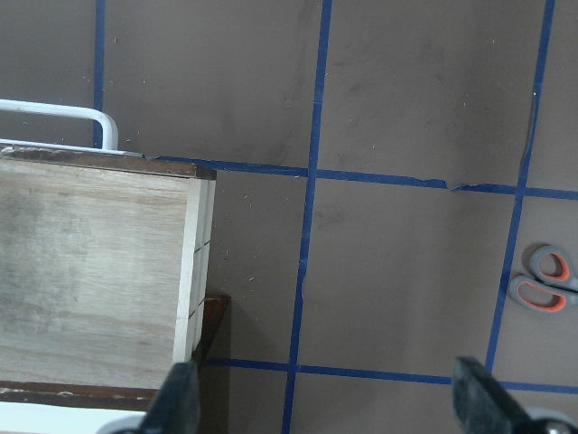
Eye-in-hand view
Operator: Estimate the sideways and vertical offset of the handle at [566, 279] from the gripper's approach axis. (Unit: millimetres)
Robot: 305 millimeters to the right; 47 millimeters down
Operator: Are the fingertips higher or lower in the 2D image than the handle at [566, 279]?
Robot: lower
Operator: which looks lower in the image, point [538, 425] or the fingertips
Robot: point [538, 425]
